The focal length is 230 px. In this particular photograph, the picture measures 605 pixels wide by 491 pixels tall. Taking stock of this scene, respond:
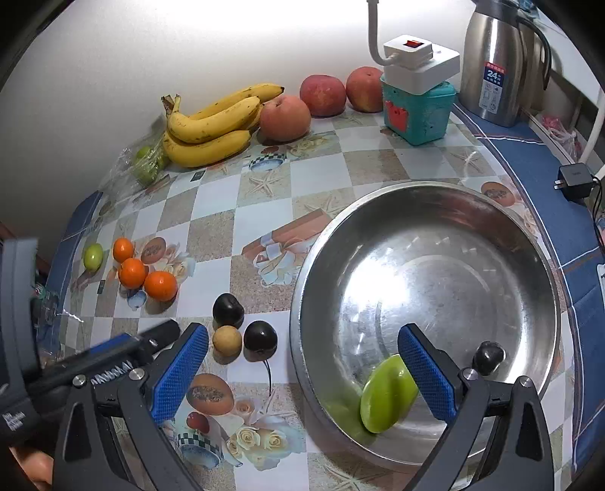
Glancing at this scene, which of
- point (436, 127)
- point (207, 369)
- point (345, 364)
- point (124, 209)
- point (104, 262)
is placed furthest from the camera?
point (124, 209)

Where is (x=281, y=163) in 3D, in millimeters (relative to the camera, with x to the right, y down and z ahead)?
(-25, -123, 276)

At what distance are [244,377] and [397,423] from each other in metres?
0.128

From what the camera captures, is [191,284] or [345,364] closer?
[345,364]

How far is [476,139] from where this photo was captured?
9.21 inches

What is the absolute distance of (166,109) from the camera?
290mm

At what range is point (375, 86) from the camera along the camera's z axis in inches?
10.14

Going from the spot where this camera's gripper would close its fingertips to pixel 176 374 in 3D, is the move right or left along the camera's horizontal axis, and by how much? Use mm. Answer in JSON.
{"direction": "left", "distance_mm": 49}

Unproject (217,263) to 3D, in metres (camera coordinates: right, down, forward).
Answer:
(-0.087, 0.004, 0.230)

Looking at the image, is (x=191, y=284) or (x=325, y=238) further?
(x=191, y=284)

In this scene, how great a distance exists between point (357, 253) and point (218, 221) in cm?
16.1

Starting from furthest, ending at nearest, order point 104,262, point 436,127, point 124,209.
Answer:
1. point 124,209
2. point 104,262
3. point 436,127

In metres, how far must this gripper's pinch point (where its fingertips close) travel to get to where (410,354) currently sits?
0.062

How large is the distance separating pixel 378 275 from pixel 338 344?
0.066m

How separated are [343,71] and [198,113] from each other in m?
0.260

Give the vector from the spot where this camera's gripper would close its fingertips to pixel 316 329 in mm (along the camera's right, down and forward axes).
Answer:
(10, 14, 32)

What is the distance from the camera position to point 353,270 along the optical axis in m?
0.190

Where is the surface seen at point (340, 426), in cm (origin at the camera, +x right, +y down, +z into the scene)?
(2.4, 10.4, 11.6)

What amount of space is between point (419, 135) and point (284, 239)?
213 millimetres

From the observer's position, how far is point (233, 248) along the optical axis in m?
0.233

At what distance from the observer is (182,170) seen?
34.1 centimetres

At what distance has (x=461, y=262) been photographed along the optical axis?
17.3 centimetres

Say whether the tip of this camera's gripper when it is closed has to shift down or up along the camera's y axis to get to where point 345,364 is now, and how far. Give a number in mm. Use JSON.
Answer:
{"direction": "down", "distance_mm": 42}

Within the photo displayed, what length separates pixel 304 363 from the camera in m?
0.140

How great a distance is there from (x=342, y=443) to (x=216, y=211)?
0.263 metres

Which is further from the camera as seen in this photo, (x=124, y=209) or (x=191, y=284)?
(x=124, y=209)

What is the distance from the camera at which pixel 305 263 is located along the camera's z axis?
17.2 cm
